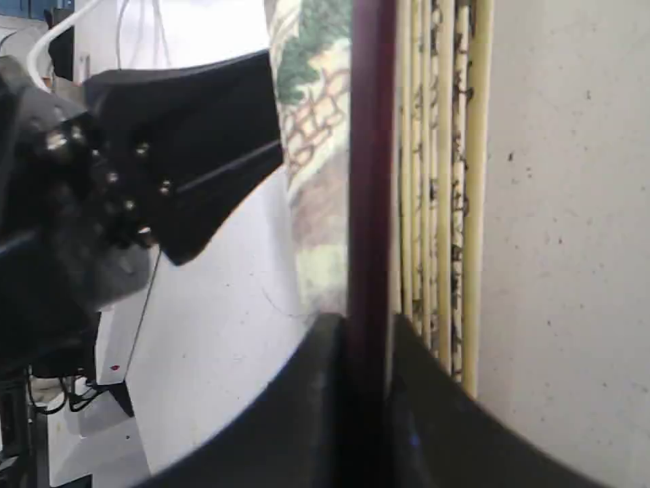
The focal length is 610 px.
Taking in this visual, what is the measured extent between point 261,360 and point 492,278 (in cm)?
20.7

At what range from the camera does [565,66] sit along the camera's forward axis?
11.5 cm

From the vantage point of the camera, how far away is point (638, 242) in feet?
0.336

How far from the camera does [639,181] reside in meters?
0.101

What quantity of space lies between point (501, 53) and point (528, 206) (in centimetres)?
3.5

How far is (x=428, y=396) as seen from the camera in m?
0.082

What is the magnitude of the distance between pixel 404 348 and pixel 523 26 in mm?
74

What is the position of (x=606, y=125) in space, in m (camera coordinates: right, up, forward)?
(0.051, 0.021, 0.107)

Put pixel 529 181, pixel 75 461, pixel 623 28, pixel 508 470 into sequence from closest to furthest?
pixel 508 470, pixel 623 28, pixel 529 181, pixel 75 461

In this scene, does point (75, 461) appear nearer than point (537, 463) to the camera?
No

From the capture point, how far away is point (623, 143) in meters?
0.103

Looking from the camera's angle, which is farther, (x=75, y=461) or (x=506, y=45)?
(x=75, y=461)

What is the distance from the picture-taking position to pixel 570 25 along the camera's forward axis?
0.113m

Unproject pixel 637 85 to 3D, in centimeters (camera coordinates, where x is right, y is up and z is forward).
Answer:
(5.3, 2.7, 10.0)

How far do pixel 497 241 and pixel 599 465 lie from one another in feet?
0.159

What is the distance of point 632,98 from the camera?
0.101m

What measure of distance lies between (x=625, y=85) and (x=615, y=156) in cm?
1.2

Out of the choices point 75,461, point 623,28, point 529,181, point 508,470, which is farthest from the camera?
point 75,461

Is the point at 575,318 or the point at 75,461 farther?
the point at 75,461

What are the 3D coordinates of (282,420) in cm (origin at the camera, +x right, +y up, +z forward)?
(-0.5, -2.2, 7.7)

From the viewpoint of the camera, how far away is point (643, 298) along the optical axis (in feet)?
0.335

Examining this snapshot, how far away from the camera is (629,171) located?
0.103 m

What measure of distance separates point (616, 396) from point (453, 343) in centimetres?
3.7
